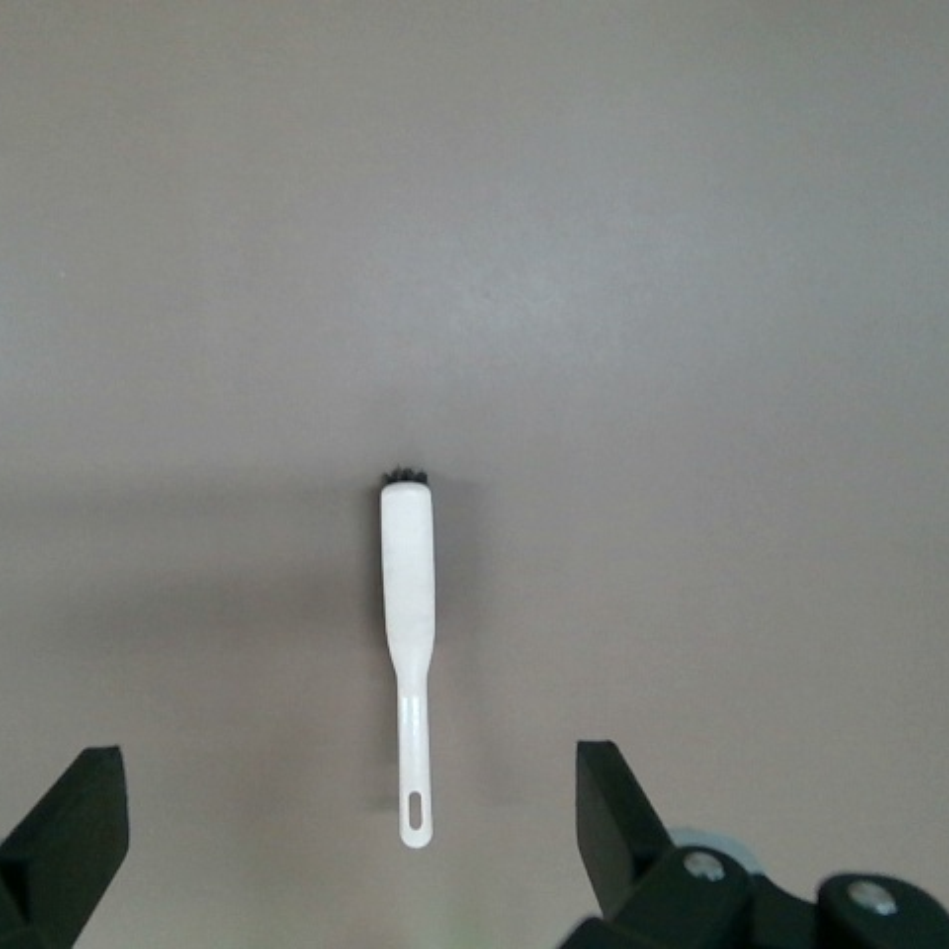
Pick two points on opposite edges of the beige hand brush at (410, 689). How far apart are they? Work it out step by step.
True span ≈ 28.0 cm
Edges: (405, 479), (415, 846)
Span in pixels = √((415 - 405)² + (846 - 479)²) = 367 px
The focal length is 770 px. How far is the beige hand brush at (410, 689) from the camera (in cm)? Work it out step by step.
Depth = focal length · true span / span in pixels = 770 · 28.0 / 367 = 58.7 cm
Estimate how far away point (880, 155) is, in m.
0.579
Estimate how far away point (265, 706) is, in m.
0.651
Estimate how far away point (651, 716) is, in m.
0.648
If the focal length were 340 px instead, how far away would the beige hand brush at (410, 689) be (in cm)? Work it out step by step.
Depth = focal length · true span / span in pixels = 340 · 28.0 / 367 = 25.9 cm
